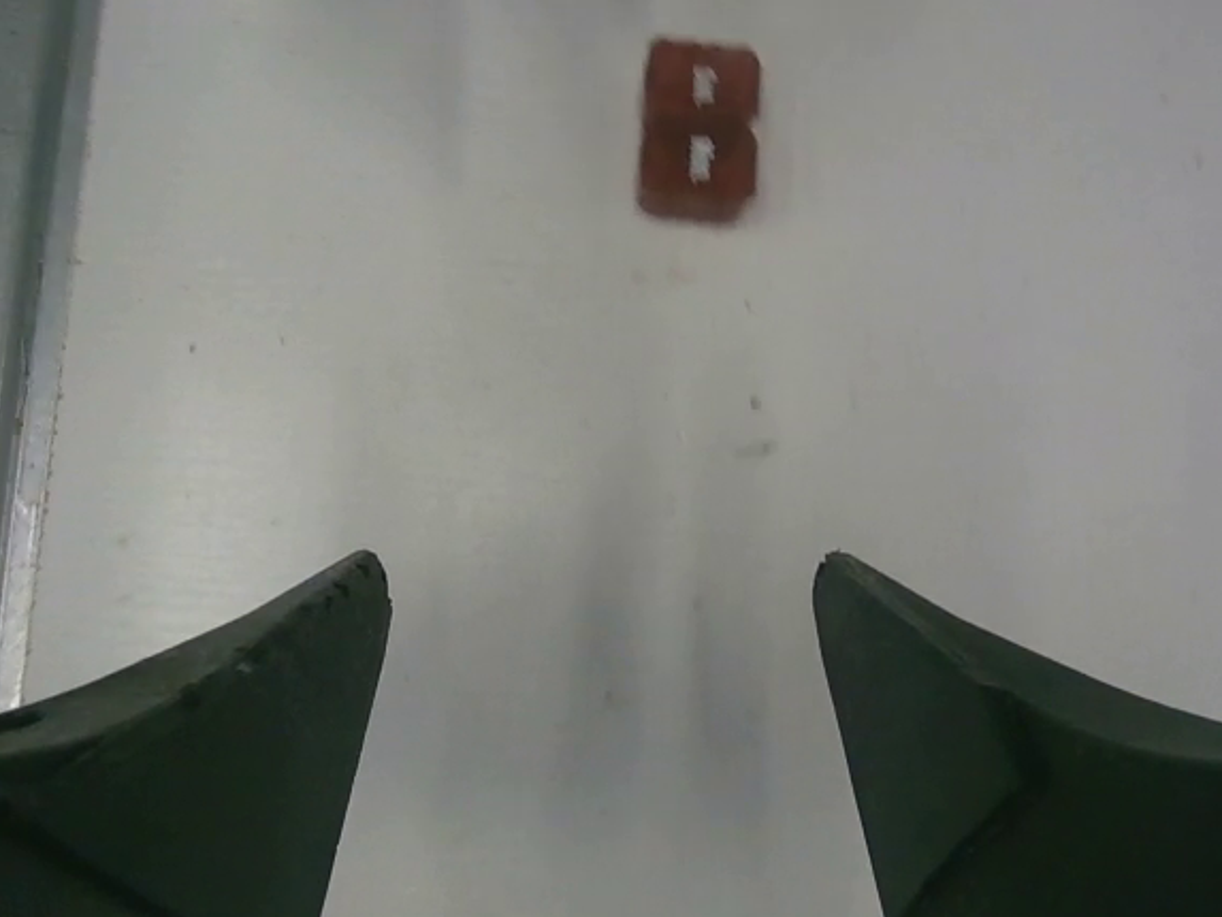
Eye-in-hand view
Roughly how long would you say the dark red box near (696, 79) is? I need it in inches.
1.5
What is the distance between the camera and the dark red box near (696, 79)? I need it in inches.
11.0
